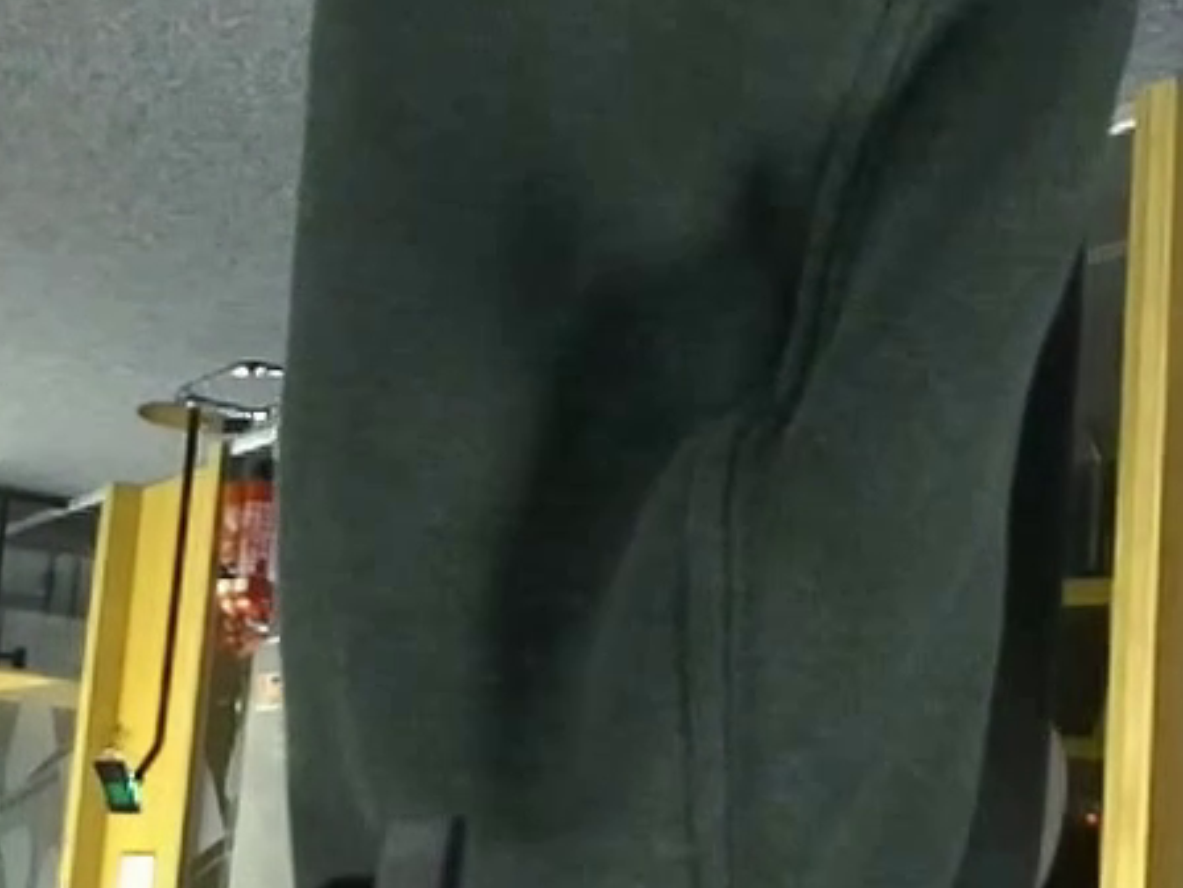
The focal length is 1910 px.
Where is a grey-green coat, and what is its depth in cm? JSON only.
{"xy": [693, 379], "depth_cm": 21.2}
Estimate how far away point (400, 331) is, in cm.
20.8
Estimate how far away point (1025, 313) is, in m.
0.219
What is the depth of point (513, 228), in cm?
20.9
